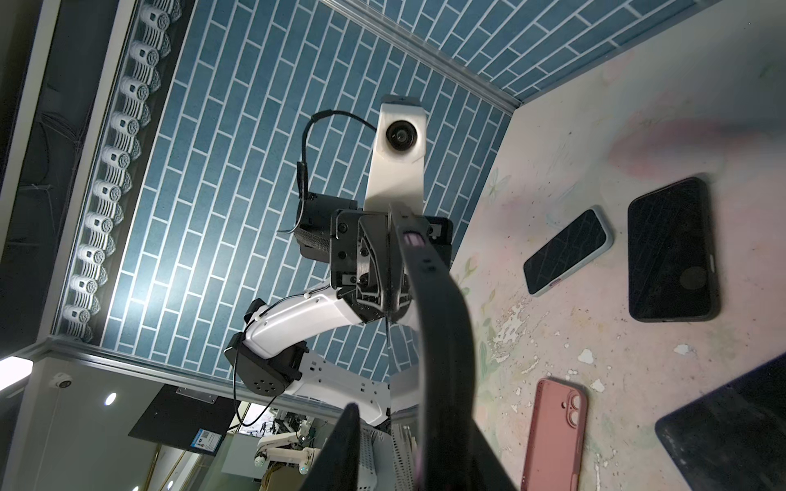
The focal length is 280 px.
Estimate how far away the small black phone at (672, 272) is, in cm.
30.9
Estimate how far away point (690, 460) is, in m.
0.239
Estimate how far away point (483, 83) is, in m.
0.780
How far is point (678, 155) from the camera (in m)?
0.339
